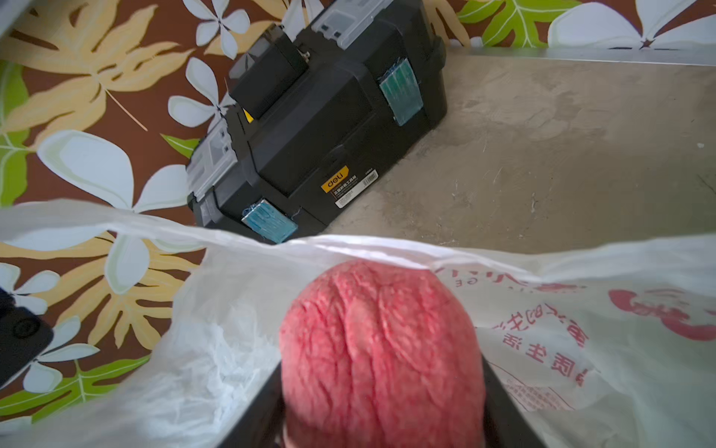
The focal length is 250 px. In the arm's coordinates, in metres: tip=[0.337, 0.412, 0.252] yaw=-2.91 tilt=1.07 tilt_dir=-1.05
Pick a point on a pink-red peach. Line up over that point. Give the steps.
Pink-red peach: pixel (382, 341)
Where the gripper would land: (358, 366)
Gap right in the picture ≈ 0.021 m
Gap up in the picture ≈ 0.004 m
Picture right, in the arm's axes = (cos(yaw), sin(yaw)) = (cos(-2.91), sin(-2.91)) = (-0.973, -0.230)
Picture up, in the arm's axes = (-sin(yaw), cos(yaw)) = (0.230, -0.973)
Move = gap right × picture right + gap up × picture up = 0.021 × (-0.973, -0.230) + 0.004 × (0.230, -0.973) = (-0.020, -0.009) m
Goal = tip + move = (0.337, 0.412) + (-0.020, -0.009) = (0.317, 0.403) m
Length of the move = √((-0.020)² + (-0.009)²) = 0.022 m
Lined up already (within 0.02 m)? 0.022 ≥ 0.02, so no
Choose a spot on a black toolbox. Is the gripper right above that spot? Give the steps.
Black toolbox: pixel (329, 116)
Where the gripper would land: (358, 366)
Gap right in the picture ≈ -0.083 m
Gap up in the picture ≈ 0.269 m
Picture right, in the arm's axes = (cos(yaw), sin(yaw)) = (cos(-2.91), sin(-2.91)) = (-0.973, -0.230)
Picture up, in the arm's axes = (-sin(yaw), cos(yaw)) = (0.230, -0.973)
Move = gap right × picture right + gap up × picture up = -0.083 × (-0.973, -0.230) + 0.269 × (0.230, -0.973) = (0.143, -0.243) m
Goal = tip + move = (0.337, 0.412) + (0.143, -0.243) = (0.480, 0.169) m
Length of the move = √(0.143² + (-0.243)²) = 0.282 m
Lined up (within 0.02 m)? 0.282 ≥ 0.02, so no
